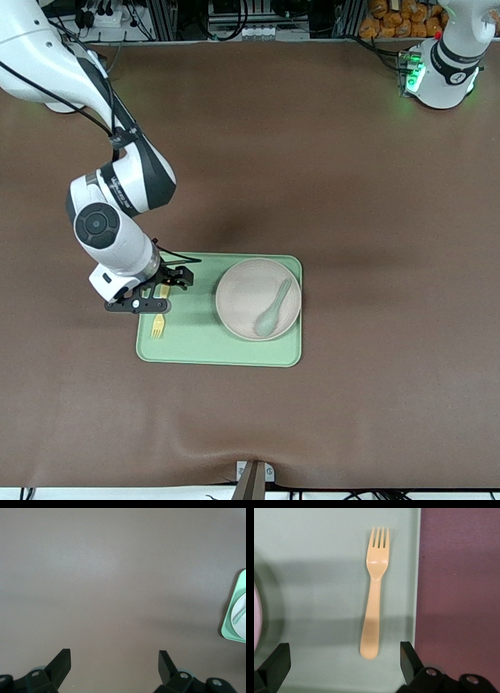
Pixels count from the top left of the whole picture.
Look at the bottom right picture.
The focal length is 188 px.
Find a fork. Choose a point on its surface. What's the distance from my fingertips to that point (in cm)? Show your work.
Where the fingertips would meet: at (345, 645), depth ≈ 16.4 cm
Fork: at (374, 593), depth ≈ 22.0 cm
Forward = object depth - fingertip depth = 22.0 - 16.4 = 5.6 cm
Right of the fingertips ≈ 3.1 cm
Down from the fingertips ≈ -4.1 cm
Distance = √(forward² + right² + down²) = √(5.6² + 3.1² + (-4.1)²) = 7.6 cm
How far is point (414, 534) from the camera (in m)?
0.21
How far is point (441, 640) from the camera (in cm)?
22.8
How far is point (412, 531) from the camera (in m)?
0.21
